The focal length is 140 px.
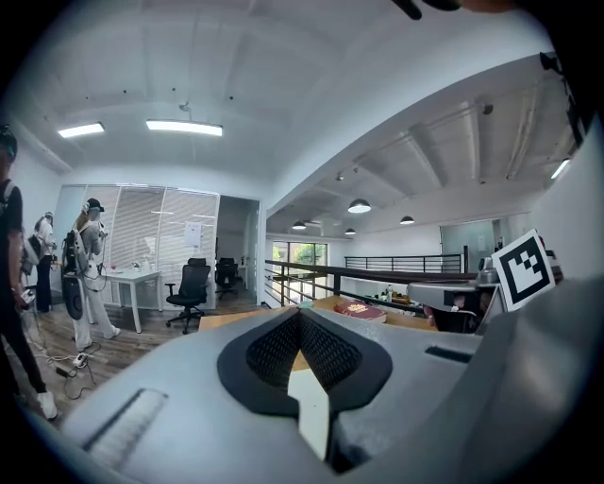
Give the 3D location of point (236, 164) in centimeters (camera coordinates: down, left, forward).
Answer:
(-169.3, 145.3, 284.7)

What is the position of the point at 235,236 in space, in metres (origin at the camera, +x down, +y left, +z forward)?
(-0.068, 2.566, 5.312)

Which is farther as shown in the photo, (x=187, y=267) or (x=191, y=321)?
(x=187, y=267)

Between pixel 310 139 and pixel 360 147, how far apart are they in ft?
3.291

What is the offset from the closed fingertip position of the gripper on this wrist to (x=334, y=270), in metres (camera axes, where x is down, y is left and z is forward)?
(0.273, -0.336, 1.276)

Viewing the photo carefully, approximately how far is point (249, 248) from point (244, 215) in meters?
2.294

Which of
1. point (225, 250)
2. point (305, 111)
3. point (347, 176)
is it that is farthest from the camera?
point (225, 250)

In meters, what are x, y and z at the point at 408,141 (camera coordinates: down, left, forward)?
(-2.280, -2.524, 2.457)

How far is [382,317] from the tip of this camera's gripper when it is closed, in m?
0.730

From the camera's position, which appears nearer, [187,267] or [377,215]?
[187,267]

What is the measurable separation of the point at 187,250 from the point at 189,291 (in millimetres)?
818

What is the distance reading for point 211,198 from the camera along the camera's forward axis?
8.453 ft

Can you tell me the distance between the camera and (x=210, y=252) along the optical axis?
8.157ft

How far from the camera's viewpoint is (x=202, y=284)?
2.044 m

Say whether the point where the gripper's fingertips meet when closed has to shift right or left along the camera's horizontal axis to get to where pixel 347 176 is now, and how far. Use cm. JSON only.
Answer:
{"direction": "right", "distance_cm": 143.1}

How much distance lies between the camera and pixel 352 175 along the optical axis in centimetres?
394.9

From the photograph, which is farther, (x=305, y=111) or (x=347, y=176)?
(x=347, y=176)

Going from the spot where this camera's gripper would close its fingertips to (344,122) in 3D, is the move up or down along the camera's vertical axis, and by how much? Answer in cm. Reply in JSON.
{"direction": "up", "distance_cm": 130.8}

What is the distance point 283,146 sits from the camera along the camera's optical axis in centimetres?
277.1

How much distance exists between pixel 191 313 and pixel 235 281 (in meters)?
1.663

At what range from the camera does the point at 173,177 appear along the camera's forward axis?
7.098 ft

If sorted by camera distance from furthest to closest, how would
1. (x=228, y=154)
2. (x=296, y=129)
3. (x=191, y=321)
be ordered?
(x=228, y=154) → (x=296, y=129) → (x=191, y=321)

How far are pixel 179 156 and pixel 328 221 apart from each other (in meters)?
5.506

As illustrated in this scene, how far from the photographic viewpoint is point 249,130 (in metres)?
2.450

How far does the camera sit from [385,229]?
20.069 ft

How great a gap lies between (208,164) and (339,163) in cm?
276.7

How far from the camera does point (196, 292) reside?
1918 millimetres
